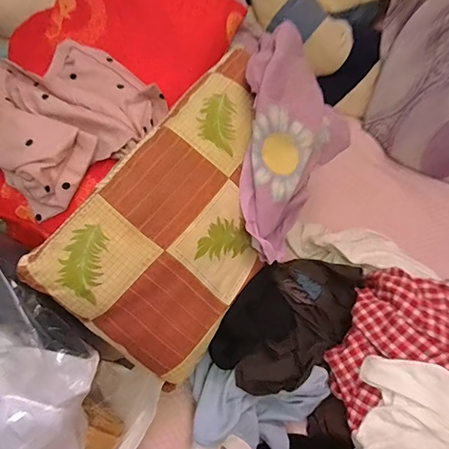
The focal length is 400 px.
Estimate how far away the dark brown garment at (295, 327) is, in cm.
74.0
